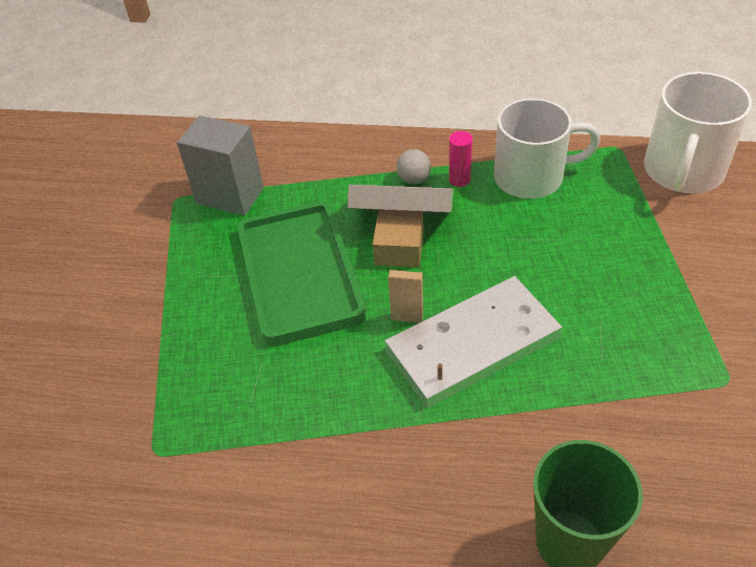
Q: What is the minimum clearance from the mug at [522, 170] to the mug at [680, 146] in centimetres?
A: 6
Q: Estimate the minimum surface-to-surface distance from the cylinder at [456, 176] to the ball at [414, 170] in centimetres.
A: 2
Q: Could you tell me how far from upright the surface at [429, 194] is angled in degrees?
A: 43
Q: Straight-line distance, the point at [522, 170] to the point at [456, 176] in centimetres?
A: 8
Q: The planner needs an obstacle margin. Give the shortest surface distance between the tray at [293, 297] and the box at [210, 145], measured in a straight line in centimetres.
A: 2
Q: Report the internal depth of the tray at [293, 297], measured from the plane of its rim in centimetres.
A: 1
